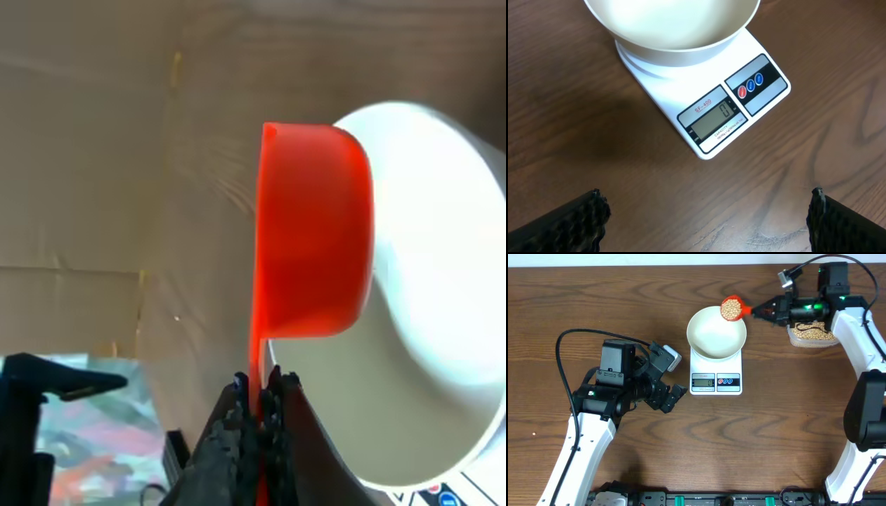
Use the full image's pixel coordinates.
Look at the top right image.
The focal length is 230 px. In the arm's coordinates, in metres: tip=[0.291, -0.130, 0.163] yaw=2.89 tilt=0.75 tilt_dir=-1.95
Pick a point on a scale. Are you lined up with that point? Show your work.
Scale: at (725, 105)
Spot straight below the gripper: (690, 197)
Offset right in the image: about 0.037 m
Offset up in the image: about 0.106 m
Image right, in the arm's axes = (cos(yaw), sin(yaw)) = (cos(2.89), sin(2.89)) = (-0.969, 0.249)
Image up, in the arm's axes = (-sin(yaw), cos(yaw)) = (-0.249, -0.969)
Move = offset right * image right + offset up * image up = 0.037 * (-0.969, 0.249) + 0.106 * (-0.249, -0.969) = (-0.062, -0.094) m
New position = tip + move = (0.291, -0.130) + (-0.062, -0.094) = (0.229, -0.224) m
Length of the move = sqrt((-0.062)^2 + (-0.094)^2) = 0.113 m
Lined up (within 0.02 m)? 0.113 >= 0.02, so no
